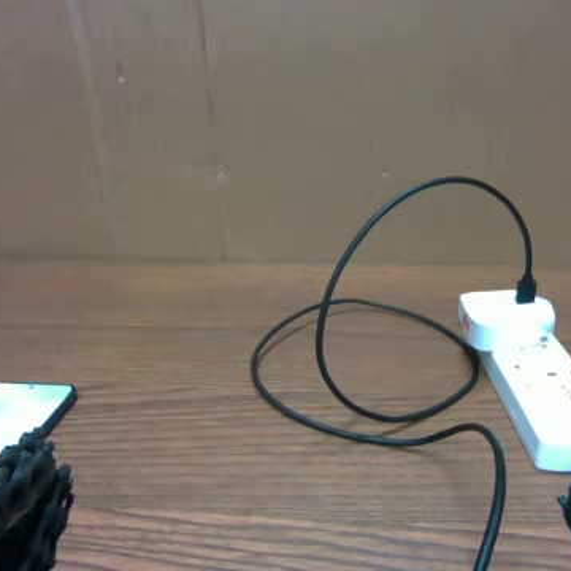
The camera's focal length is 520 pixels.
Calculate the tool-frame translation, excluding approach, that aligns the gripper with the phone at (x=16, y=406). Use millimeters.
Move the gripper 235 mm to the left and 173 mm down.

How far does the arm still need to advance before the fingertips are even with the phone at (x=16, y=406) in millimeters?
The phone at (x=16, y=406) is 238 mm ahead.

